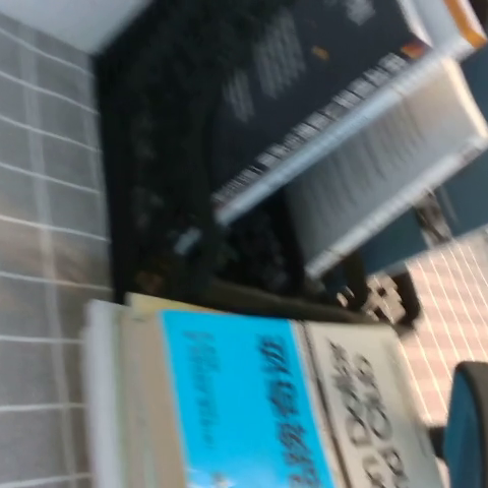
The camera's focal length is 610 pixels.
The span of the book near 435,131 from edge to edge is 6.2 centimeters.
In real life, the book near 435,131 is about 14.4 centimeters long.
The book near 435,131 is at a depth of 37.5 centimeters.
